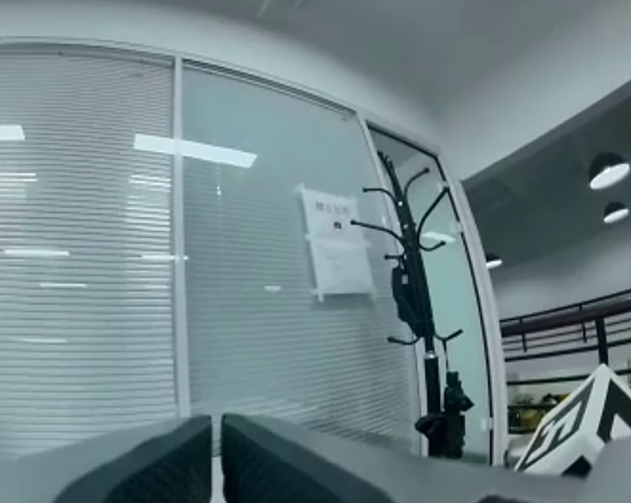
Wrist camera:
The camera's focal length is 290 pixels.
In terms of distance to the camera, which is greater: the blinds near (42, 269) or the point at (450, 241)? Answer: The point at (450, 241).
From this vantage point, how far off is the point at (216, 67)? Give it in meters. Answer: Roughly 1.187 metres.
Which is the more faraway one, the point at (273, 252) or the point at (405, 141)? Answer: The point at (405, 141).
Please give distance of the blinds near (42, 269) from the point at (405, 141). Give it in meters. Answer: Roughly 2.184 metres.
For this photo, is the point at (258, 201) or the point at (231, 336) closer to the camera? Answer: The point at (231, 336).
